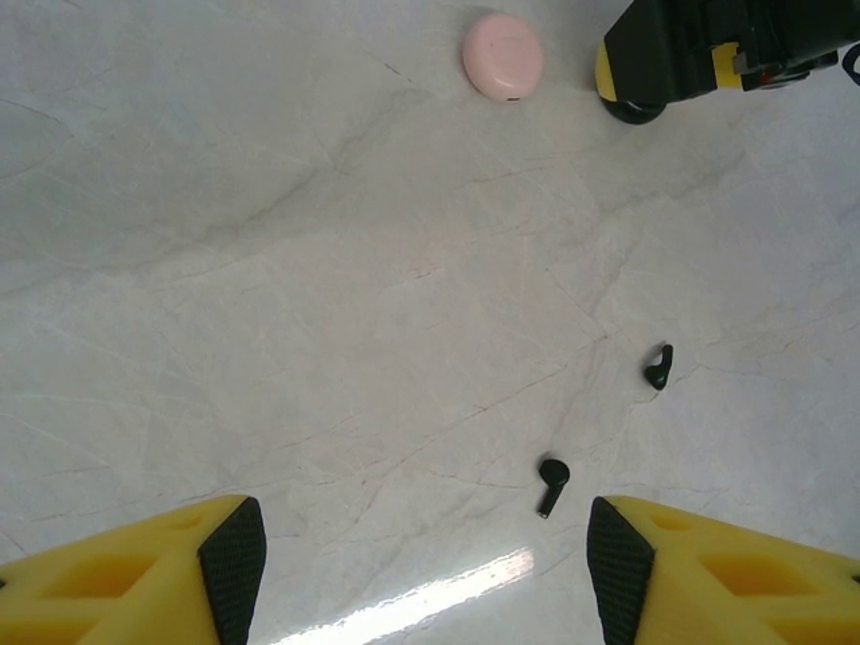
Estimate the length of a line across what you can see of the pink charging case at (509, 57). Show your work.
Physical size ≈ 4.7 cm
Edge pixels: (462, 57), (542, 57)
Size in the image = 542 - 462 = 80 px
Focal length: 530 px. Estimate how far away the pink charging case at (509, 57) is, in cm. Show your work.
Distance = focal length · physical size / size in the image = 530 · 4.7 / 80 = 31.1 cm
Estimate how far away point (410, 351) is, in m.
0.277
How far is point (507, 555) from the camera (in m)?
0.287
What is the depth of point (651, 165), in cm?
35.7
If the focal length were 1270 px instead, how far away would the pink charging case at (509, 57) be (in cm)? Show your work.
Distance = focal length · physical size / size in the image = 1270 · 4.7 / 80 = 74.6 cm
